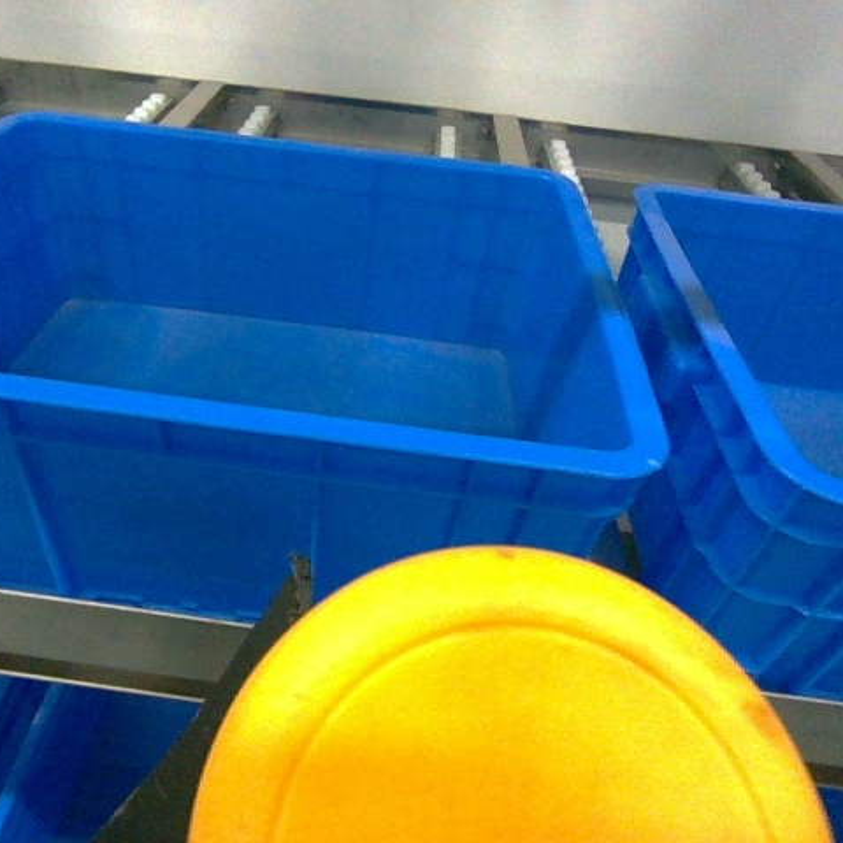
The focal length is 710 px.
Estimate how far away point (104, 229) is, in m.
0.575
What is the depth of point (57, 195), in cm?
56.0
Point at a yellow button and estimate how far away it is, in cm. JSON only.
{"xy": [515, 705], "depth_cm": 8.1}
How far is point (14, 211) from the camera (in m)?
0.529
